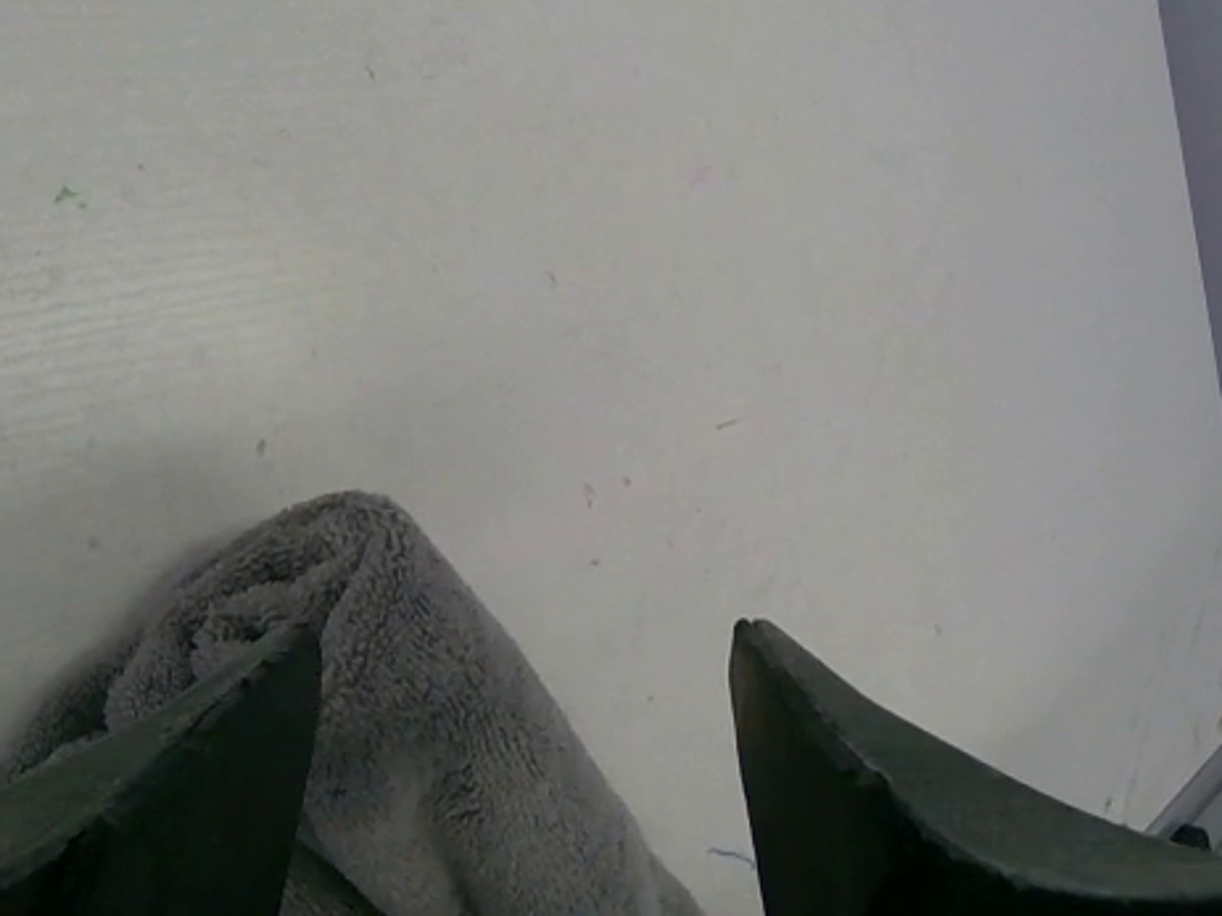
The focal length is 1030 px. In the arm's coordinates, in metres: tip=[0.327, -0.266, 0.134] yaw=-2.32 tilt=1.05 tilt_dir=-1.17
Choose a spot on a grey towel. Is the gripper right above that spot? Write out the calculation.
Grey towel: at (481, 906)
Going straight down, the gripper lands at: (319, 604)
Gap right in the picture ≈ 0.037 m
Gap up in the picture ≈ -0.066 m
Picture right, in the arm's axes = (cos(yaw), sin(yaw)) = (cos(-2.32), sin(-2.32)) = (-0.681, -0.732)
Picture up, in the arm's axes = (-sin(yaw), cos(yaw)) = (0.732, -0.681)
Move = gap right · picture right + gap up · picture up = 0.037 · (-0.681, -0.732) + (-0.066) · (0.732, -0.681) = (-0.074, 0.018) m
Goal = tip + move = (0.327, -0.266) + (-0.074, 0.018) = (0.253, -0.248) m
Length of the move = √((-0.074)² + 0.018²) = 0.076 m
Lined up (within 0.02 m)? 0.076 ≥ 0.02, so no
